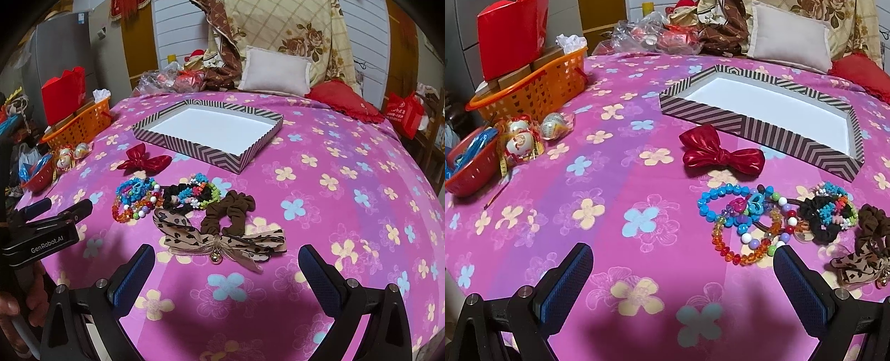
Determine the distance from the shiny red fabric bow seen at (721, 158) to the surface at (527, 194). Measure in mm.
264 millimeters
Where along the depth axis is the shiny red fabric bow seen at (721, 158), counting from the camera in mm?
246 millimeters
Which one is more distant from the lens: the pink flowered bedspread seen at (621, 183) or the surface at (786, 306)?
the pink flowered bedspread seen at (621, 183)
